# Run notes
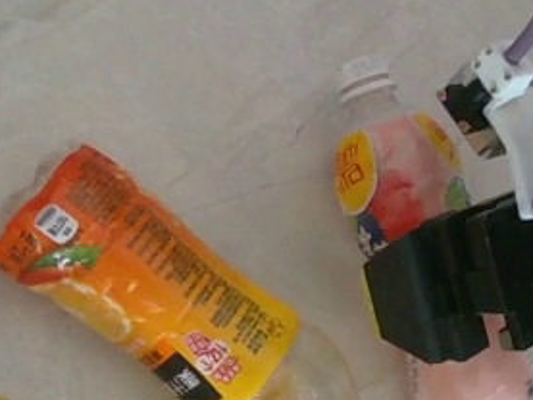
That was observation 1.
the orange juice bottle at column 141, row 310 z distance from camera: 308mm.
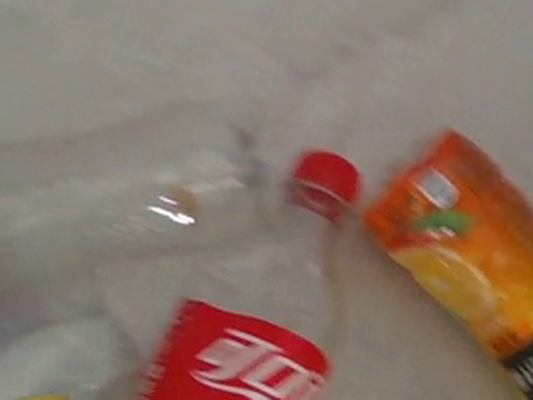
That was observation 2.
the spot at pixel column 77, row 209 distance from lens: 282mm.
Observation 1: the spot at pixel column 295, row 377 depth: 327mm.
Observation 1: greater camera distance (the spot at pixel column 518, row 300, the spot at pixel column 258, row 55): The spot at pixel column 258, row 55.
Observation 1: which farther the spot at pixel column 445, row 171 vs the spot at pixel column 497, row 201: The spot at pixel column 445, row 171.
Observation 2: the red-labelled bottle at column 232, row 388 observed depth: 255mm.
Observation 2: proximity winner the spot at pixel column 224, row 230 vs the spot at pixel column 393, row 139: The spot at pixel column 224, row 230.
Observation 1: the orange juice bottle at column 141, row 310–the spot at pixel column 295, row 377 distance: 72mm.
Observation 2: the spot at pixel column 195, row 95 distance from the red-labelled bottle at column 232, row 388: 157mm.
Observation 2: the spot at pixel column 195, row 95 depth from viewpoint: 363mm.
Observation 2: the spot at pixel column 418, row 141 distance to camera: 378mm.
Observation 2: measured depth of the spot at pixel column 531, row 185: 381mm.
